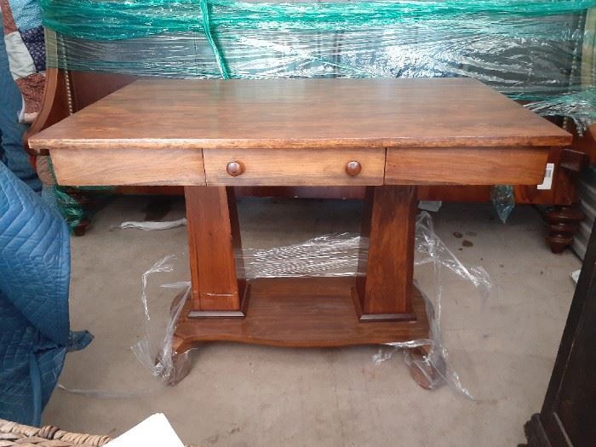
**Question:** Range to the carved table foot near (563, 226)?
**Answer:** 2.18 metres

**Question:** Tell me whether the surface at (352, 5) is closer to the camera than the wooden console table.
**Answer:** no

**Question:** Estimate the real-world distance between the wooden console table near (301, 155) and the carved table foot near (563, 226).
**Answer:** 1.19 metres

